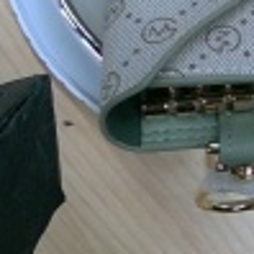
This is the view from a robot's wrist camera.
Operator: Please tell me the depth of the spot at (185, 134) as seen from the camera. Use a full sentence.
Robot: The z-distance from the camera to the spot at (185, 134) is 13.4 centimetres.
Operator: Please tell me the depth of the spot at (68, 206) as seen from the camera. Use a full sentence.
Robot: The z-distance from the camera to the spot at (68, 206) is 22.7 centimetres.
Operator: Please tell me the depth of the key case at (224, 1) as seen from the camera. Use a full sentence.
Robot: The z-distance from the camera to the key case at (224, 1) is 12.8 centimetres.
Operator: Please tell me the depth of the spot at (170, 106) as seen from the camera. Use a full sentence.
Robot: The z-distance from the camera to the spot at (170, 106) is 13.2 centimetres.
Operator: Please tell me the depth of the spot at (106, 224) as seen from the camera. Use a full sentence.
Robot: The z-distance from the camera to the spot at (106, 224) is 22.8 centimetres.
